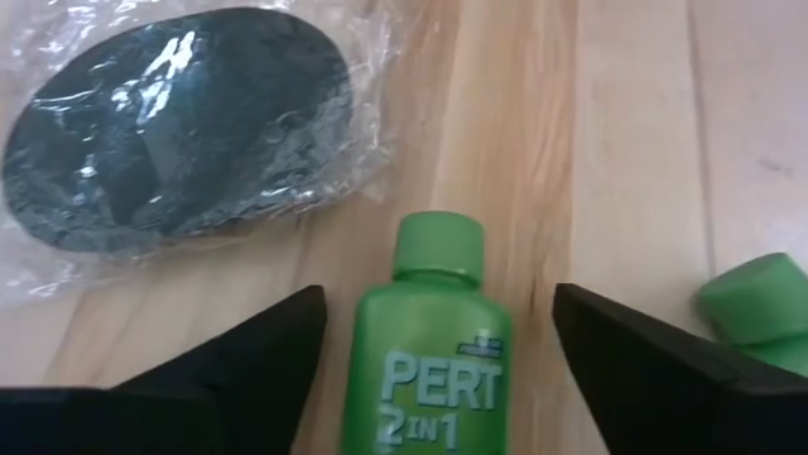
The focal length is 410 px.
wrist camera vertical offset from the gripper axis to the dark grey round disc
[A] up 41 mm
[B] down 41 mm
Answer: [A] up 41 mm
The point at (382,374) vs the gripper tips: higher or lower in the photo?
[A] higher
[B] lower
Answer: [B] lower
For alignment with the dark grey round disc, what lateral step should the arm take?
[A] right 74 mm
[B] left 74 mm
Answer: [B] left 74 mm
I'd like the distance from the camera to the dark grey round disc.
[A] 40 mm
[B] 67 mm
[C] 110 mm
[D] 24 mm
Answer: [C] 110 mm
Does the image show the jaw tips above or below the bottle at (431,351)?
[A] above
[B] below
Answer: [A] above
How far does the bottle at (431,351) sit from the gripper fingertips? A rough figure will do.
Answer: 29 mm.
